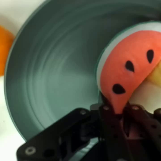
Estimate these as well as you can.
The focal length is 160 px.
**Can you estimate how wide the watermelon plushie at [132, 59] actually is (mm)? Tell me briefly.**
The width of the watermelon plushie at [132, 59] is 44 mm.

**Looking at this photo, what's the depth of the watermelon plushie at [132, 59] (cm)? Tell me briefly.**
The distance from the camera to the watermelon plushie at [132, 59] is 13.7 cm.

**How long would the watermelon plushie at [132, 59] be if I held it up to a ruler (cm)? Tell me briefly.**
The longest visible dimension of the watermelon plushie at [132, 59] is 7.8 cm.

